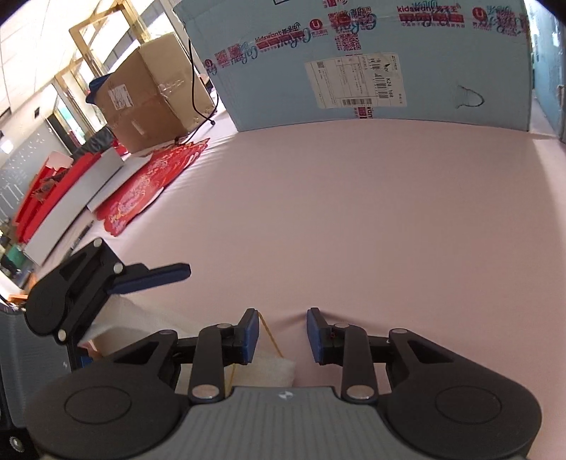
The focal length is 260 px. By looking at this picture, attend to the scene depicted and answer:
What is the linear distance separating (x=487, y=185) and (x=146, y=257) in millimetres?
374

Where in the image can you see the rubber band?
[271, 336]

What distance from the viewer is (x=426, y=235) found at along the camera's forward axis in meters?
0.17

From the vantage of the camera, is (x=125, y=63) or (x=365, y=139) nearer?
(x=365, y=139)

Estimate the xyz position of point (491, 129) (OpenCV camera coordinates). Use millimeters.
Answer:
(246, -144, 217)

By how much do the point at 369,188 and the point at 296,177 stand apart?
0.282ft

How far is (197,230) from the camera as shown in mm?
287

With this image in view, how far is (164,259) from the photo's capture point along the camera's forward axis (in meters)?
0.28

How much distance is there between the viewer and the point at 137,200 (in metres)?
0.42

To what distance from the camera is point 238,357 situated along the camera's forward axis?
91 mm

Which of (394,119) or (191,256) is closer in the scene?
(191,256)

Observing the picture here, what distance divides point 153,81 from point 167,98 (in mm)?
59

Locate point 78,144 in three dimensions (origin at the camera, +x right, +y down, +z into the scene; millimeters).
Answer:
(-3567, -1846, 3264)

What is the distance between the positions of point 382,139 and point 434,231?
15.1 cm

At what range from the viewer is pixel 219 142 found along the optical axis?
0.45 m

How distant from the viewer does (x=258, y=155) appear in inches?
13.79

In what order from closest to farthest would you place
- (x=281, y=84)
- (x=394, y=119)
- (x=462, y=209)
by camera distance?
(x=462, y=209)
(x=394, y=119)
(x=281, y=84)

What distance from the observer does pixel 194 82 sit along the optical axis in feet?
1.84
